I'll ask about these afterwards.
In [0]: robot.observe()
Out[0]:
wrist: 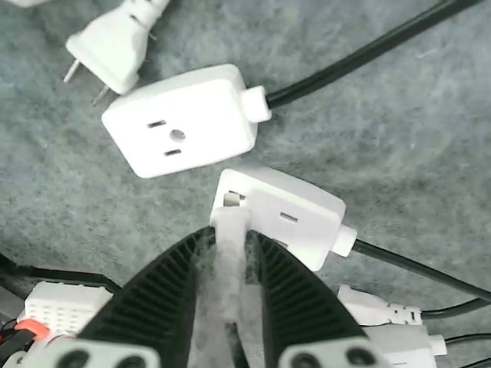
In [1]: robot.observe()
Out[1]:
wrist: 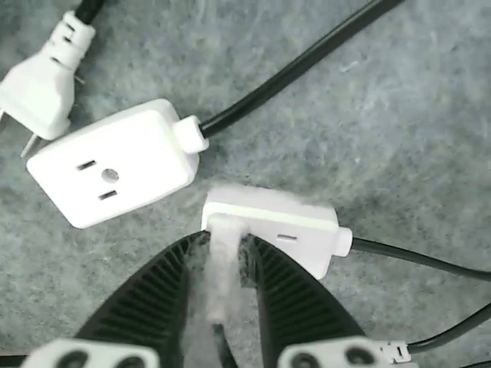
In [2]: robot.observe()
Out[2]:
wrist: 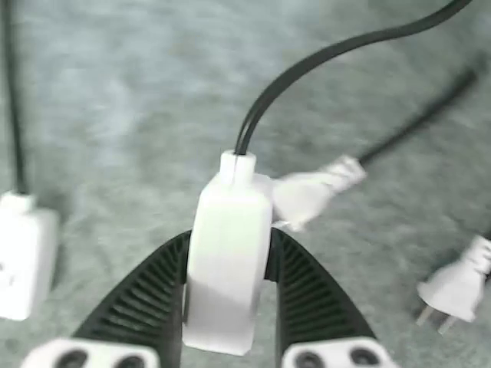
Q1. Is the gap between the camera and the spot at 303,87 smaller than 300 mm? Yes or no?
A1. yes

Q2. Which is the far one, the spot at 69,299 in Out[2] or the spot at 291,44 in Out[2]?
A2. the spot at 69,299 in Out[2]

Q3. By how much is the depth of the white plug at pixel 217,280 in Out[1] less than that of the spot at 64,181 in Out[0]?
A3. 62 mm

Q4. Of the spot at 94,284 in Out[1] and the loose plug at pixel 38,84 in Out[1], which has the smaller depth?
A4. the loose plug at pixel 38,84 in Out[1]

